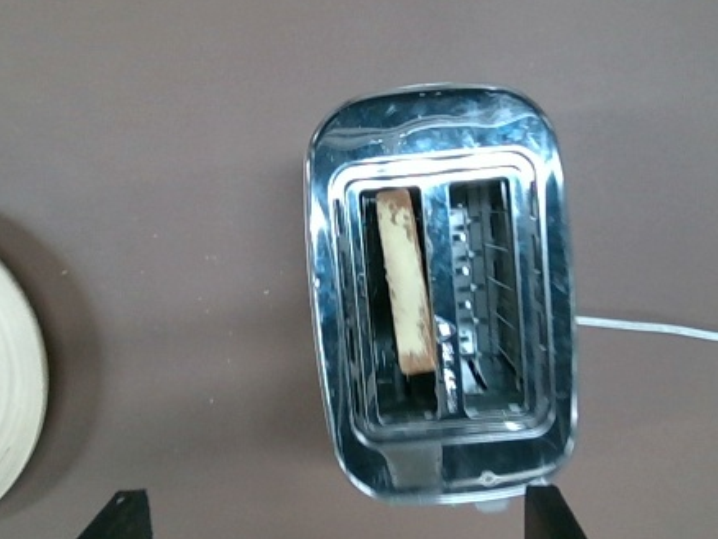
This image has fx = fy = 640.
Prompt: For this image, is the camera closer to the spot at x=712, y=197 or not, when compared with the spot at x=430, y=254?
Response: Nope.

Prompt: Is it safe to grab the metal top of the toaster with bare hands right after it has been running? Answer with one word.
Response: No

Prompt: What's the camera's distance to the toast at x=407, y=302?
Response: 14.4 inches.

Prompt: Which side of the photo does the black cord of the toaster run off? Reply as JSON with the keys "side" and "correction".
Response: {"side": "right", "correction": "The cord is white, not black."}

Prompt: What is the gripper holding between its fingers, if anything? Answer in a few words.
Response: Nothing between its fingers

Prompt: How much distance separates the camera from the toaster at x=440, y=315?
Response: 14.7 inches.

